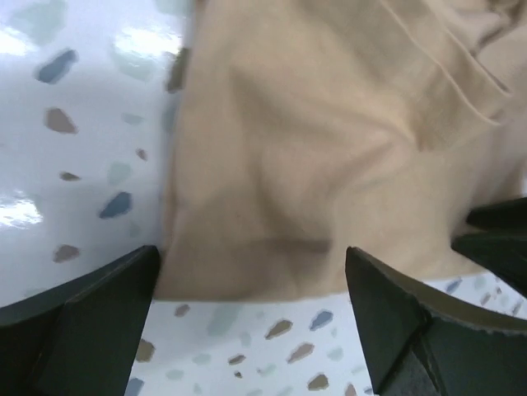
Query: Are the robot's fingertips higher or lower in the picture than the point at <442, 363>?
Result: In the picture, the robot's fingertips appear higher than the point at <442, 363>.
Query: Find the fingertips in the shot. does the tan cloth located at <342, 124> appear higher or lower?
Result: The tan cloth located at <342, 124> is higher in the shot.
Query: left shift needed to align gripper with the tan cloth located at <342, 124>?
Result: no
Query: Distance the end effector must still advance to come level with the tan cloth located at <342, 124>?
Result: 5.4 cm in the pointing direction.
